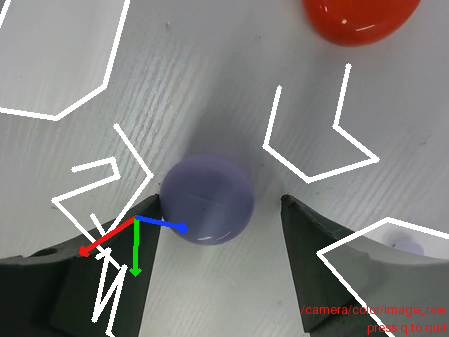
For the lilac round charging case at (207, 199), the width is 0.05 m.
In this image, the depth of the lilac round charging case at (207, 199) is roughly 0.13 m.
